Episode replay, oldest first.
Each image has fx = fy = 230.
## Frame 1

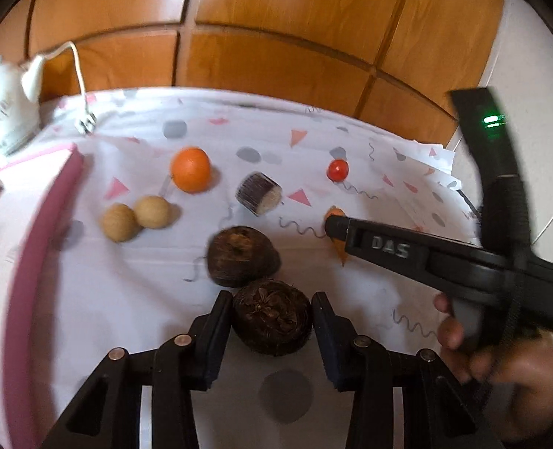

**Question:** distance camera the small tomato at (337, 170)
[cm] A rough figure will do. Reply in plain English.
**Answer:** 27 cm or so.

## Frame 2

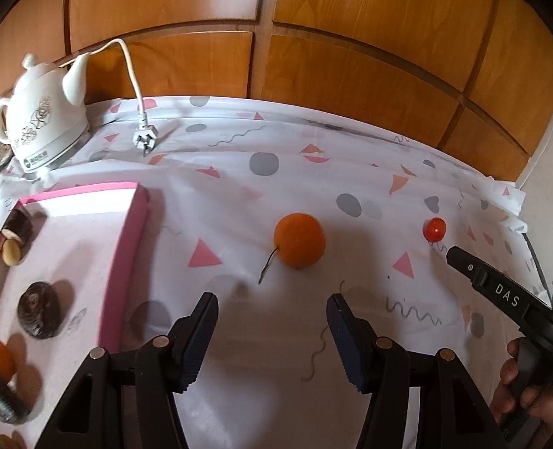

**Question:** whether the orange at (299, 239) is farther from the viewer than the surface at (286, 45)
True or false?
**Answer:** false

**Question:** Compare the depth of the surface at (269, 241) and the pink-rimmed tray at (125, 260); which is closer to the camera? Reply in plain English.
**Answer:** The pink-rimmed tray at (125, 260), it seems.

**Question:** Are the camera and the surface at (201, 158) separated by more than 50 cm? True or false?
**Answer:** false

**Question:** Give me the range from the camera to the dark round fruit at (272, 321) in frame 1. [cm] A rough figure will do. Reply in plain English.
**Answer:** I'd estimate 9 cm.

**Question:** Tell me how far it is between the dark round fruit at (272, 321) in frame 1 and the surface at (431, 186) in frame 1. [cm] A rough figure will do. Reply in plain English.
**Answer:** I get 48 cm.

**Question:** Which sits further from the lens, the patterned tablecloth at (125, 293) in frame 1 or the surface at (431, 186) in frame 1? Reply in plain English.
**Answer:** The surface at (431, 186) in frame 1, it's more distant.

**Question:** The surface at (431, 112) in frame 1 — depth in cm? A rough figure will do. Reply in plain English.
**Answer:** Estimated at 46 cm.

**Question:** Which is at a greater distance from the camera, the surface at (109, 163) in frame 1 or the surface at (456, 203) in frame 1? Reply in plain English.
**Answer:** Farther: the surface at (456, 203) in frame 1

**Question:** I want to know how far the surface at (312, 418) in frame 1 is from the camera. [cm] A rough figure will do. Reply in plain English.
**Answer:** It's about 9 cm away.

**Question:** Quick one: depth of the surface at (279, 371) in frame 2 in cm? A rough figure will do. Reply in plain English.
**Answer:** 12 cm from the camera.

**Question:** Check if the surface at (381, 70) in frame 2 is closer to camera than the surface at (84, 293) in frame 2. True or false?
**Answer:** false

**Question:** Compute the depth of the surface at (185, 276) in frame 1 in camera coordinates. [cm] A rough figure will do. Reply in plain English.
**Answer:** The camera is 14 cm from the surface at (185, 276) in frame 1.

